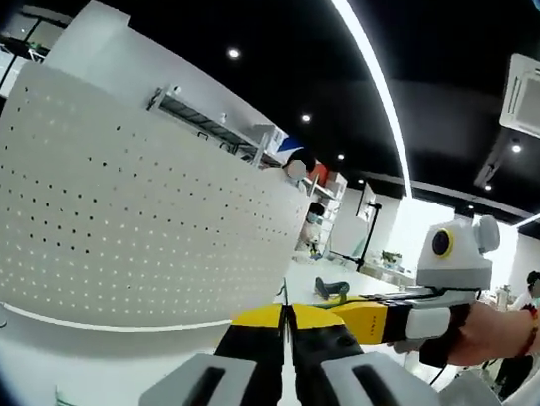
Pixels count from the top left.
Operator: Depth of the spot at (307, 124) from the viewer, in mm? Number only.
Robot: 3957
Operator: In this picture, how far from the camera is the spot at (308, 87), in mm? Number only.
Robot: 2813
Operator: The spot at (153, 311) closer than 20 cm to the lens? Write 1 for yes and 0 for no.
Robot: 0
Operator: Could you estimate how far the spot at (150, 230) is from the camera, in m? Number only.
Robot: 0.292
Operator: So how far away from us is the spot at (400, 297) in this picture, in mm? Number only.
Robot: 137
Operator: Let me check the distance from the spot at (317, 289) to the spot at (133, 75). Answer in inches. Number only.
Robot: 112.2
